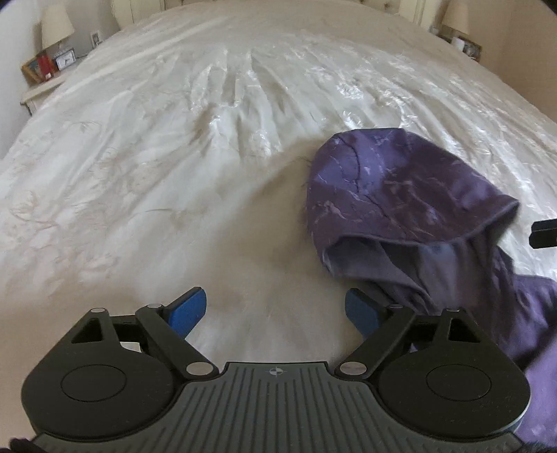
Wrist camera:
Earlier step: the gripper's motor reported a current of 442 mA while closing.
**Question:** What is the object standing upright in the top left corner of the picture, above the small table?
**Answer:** It is a lamp with a pale shade.

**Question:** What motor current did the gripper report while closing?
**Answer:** It reported 442 mA.

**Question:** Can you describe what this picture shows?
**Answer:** A black gripper with blue tips reaches over a bed with a pale cover, where dark purple fabric lies bunched up on the right, with lamps at the far corners.

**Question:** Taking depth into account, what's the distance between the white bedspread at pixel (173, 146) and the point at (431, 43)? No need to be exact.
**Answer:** 1046 millimeters

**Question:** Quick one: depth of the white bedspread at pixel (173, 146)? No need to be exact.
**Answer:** 275 millimeters

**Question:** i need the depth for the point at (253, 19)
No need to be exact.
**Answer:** 625 millimeters

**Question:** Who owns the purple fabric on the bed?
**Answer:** I can't tell from the photo who owns it.

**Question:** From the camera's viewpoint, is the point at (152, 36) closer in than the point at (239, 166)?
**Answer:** No

